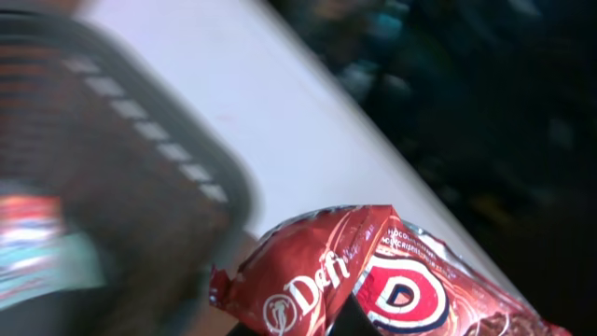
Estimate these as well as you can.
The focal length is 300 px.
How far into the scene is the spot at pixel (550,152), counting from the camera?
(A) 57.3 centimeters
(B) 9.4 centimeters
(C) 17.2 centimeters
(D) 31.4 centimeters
(A) 57.3 centimeters

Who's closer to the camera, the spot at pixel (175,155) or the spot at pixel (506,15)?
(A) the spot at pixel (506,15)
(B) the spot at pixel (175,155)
(B) the spot at pixel (175,155)

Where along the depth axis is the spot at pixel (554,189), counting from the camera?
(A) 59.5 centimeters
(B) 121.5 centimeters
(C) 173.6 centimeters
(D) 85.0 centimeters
(A) 59.5 centimeters

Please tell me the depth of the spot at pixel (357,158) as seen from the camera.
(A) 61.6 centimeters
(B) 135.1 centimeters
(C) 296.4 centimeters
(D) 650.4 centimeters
(A) 61.6 centimeters

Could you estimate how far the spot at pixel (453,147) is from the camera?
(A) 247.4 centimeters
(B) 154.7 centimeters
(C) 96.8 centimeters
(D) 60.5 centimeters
(D) 60.5 centimeters

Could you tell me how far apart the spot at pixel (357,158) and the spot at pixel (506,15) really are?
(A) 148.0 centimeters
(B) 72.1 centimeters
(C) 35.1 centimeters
(C) 35.1 centimeters

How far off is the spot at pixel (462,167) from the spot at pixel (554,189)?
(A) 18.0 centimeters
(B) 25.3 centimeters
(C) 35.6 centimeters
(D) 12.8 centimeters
(A) 18.0 centimeters

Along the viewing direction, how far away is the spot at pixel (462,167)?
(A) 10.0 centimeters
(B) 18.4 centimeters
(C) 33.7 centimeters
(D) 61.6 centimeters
(D) 61.6 centimeters

